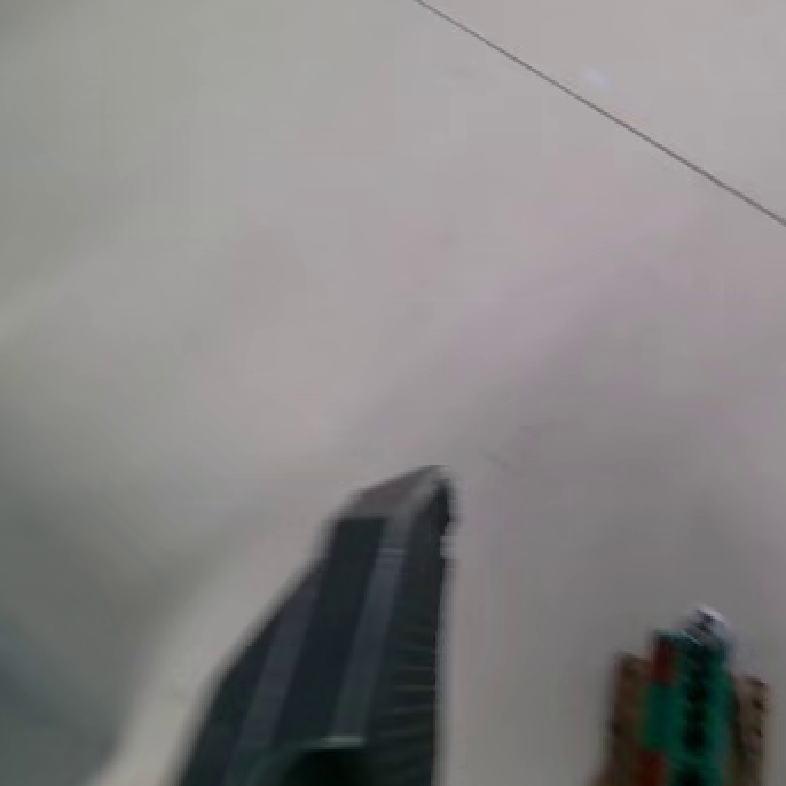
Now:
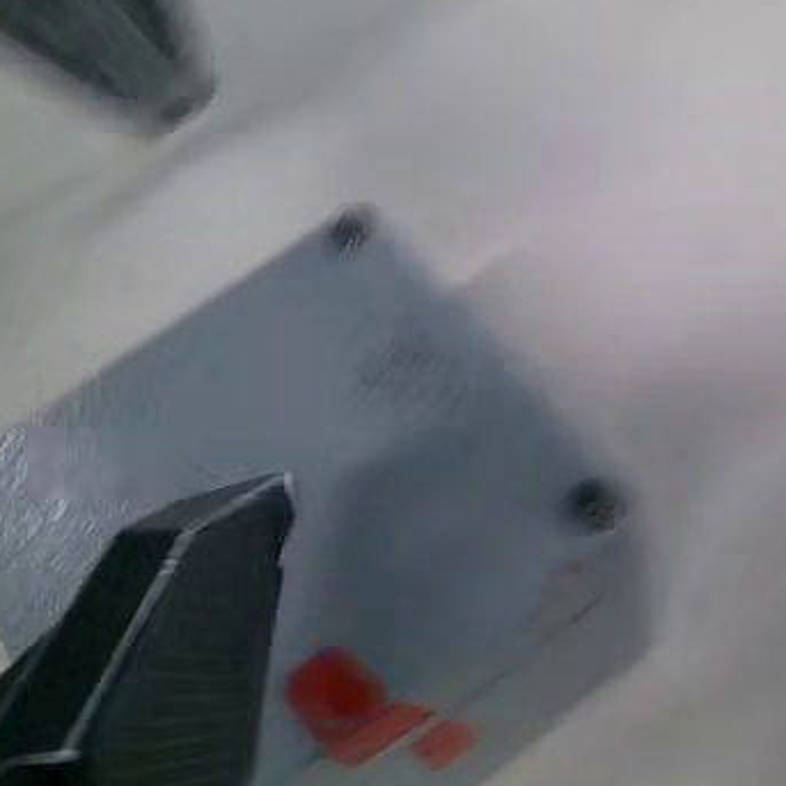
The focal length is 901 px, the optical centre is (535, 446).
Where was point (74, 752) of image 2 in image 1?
on the gripper
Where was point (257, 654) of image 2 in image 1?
on the gripper
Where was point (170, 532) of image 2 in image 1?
on the gripper
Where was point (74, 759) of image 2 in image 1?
on the gripper
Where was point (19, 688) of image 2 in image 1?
on the gripper
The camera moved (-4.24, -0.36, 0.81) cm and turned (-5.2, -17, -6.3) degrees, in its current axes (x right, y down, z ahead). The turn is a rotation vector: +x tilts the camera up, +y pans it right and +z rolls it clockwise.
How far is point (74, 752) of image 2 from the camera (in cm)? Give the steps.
Match in image 1: it moves with the camera, so can't triangulate
Depth ≈ 5.8 cm
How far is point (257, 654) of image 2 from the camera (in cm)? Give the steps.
Match in image 1: it moves with the camera, so can't triangulate
Depth ≈ 8.9 cm
